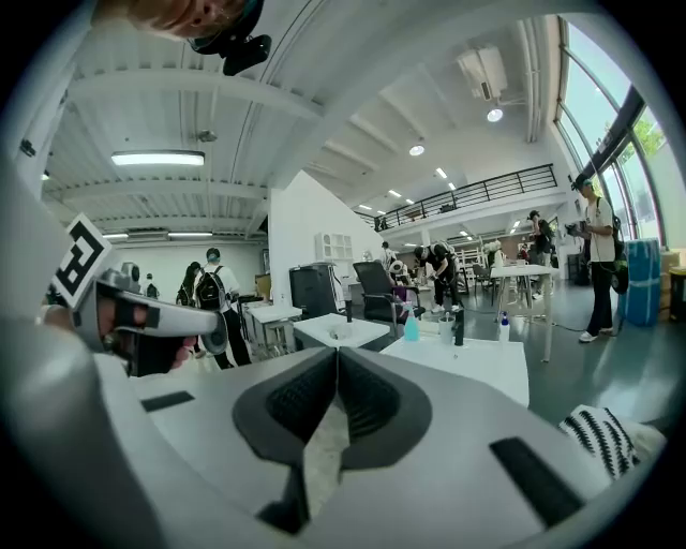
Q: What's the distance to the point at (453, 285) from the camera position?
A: It's 240 cm away.
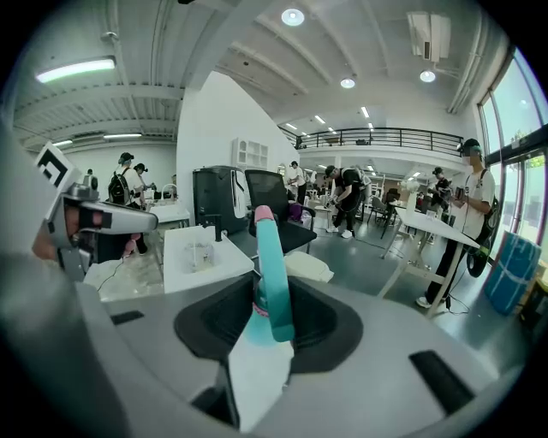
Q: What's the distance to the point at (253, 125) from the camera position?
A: It's 289 cm away.
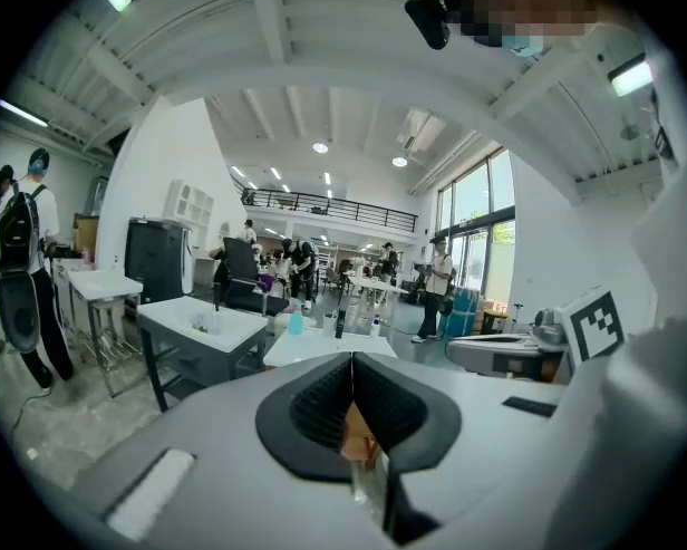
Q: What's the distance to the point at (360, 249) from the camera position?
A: It's 673 cm away.
